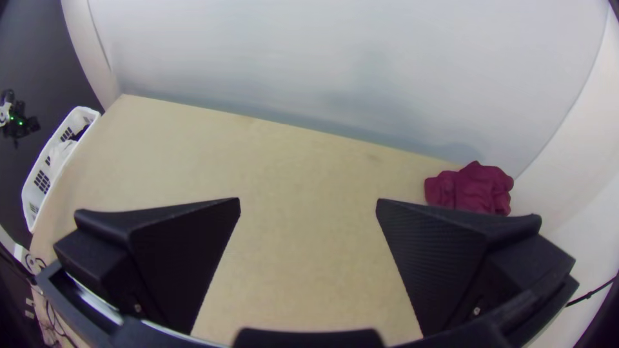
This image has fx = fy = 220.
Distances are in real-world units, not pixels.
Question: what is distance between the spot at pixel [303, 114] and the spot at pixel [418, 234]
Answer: 58.4 centimetres.

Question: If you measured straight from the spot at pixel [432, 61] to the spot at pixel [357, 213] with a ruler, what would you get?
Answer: 36.1 centimetres.

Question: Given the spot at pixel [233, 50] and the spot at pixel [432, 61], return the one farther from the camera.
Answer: The spot at pixel [233, 50].

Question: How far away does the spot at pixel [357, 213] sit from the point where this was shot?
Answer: 37.0 centimetres.

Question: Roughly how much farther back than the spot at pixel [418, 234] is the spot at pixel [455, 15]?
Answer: 24.6 centimetres.

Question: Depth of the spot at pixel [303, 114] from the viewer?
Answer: 63.6 centimetres.

